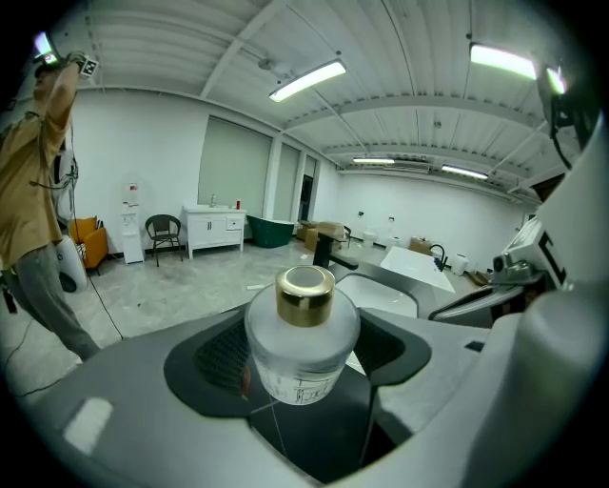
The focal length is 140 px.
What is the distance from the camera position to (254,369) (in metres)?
0.182

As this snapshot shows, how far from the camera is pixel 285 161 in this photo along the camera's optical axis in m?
3.511

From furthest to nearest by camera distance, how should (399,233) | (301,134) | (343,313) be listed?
(399,233), (301,134), (343,313)

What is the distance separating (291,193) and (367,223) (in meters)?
2.913

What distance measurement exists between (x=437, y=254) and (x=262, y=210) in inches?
191.40

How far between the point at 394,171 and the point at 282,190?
3516 millimetres

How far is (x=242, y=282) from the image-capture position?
1.671m

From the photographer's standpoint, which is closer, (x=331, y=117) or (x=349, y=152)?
(x=331, y=117)

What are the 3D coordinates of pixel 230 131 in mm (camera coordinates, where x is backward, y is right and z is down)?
(-2243, -1434, -2203)

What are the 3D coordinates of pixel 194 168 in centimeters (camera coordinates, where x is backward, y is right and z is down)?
(-194.9, -185.7, -126.7)

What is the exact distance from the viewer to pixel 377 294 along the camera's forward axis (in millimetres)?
549

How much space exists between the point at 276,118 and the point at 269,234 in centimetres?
257.1

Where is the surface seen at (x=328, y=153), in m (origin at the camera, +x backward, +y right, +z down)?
(-3.868, 0.764, -2.644)

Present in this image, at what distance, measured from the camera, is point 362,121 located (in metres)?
2.222

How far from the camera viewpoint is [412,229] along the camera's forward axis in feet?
13.146

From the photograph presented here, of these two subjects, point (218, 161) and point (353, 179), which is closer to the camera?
point (218, 161)

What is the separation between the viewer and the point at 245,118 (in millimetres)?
2276

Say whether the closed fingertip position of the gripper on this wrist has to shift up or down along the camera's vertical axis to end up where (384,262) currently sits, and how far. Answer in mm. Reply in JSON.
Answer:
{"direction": "down", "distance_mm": 168}

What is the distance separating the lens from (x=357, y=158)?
362.6 centimetres

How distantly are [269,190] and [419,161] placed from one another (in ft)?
13.958

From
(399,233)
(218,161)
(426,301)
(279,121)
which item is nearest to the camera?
(426,301)

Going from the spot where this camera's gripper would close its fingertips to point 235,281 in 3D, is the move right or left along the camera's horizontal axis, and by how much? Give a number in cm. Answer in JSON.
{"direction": "left", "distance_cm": 85.1}

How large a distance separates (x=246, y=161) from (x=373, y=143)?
3.107 m

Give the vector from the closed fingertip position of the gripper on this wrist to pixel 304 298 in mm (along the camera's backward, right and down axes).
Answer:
(56, -7, -31)

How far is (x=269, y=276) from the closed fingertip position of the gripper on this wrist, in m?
1.924

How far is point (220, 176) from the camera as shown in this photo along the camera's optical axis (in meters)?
2.425

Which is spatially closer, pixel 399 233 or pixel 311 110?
pixel 311 110
